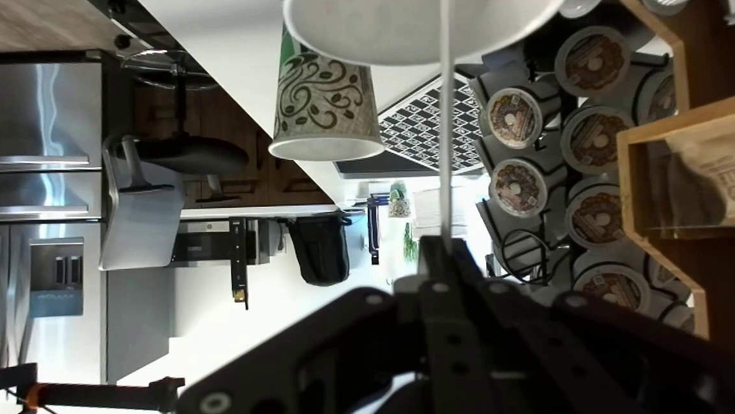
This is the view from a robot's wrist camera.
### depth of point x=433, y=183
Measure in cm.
165 cm.

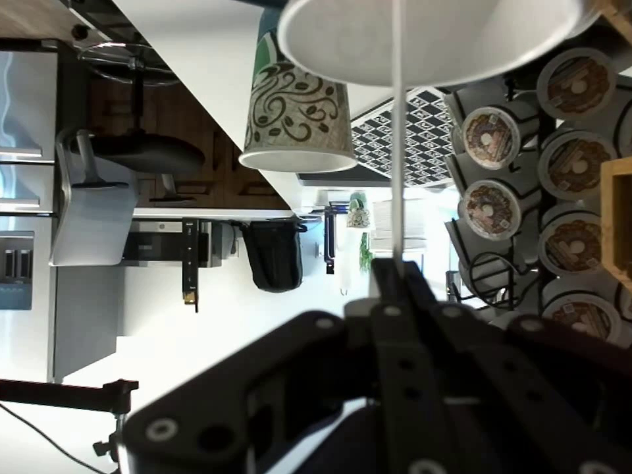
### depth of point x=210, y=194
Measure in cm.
287 cm.

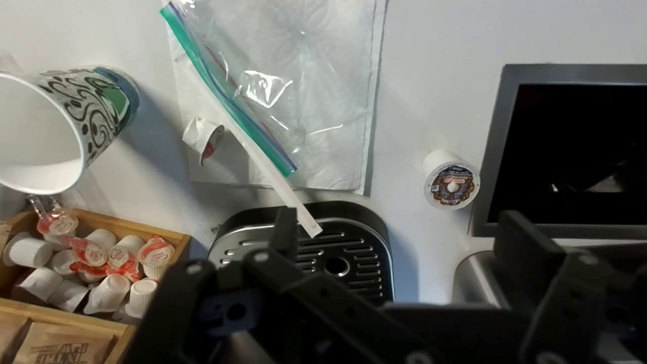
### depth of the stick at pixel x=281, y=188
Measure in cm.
35 cm.

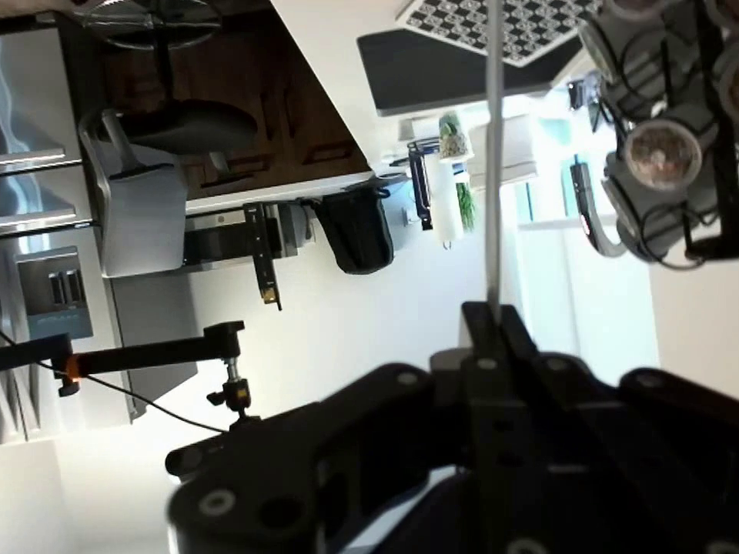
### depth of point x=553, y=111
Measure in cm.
154 cm.

